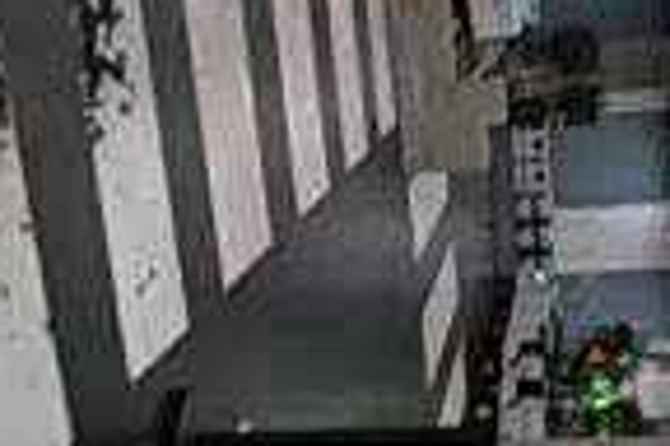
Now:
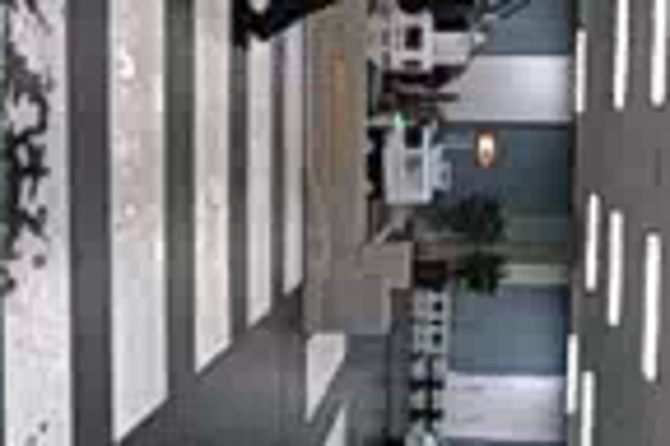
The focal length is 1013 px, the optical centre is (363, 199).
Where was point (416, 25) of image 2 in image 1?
out of view
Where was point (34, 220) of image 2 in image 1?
[114, 67]
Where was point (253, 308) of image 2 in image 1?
[350, 152]
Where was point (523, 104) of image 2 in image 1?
out of view
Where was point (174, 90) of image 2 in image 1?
out of view
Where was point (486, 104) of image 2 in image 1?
out of view
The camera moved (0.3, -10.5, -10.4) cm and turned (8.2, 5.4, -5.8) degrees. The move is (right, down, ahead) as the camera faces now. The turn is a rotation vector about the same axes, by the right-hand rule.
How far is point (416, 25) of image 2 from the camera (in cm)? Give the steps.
In image 1: out of view, so can't triangulate
Estimated depth ≈ 928.0 cm
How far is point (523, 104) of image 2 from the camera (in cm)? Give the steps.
In image 1: out of view, so can't triangulate
Estimated depth ≈ 1446.6 cm
